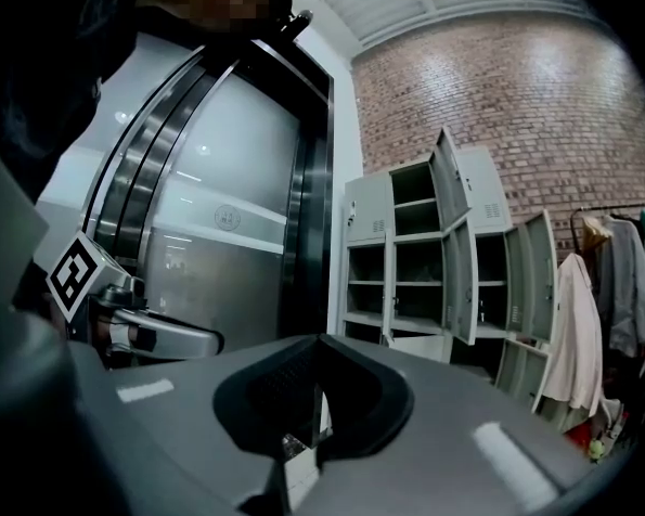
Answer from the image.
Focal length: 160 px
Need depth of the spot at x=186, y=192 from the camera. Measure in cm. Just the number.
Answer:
57.0
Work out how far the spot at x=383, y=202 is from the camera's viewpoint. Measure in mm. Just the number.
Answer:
906
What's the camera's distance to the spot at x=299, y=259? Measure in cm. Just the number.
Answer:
100.6
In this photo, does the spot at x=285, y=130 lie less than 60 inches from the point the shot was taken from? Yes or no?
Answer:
yes
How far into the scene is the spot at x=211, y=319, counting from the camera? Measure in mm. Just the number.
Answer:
631
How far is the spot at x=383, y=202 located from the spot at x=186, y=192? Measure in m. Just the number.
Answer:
1.021
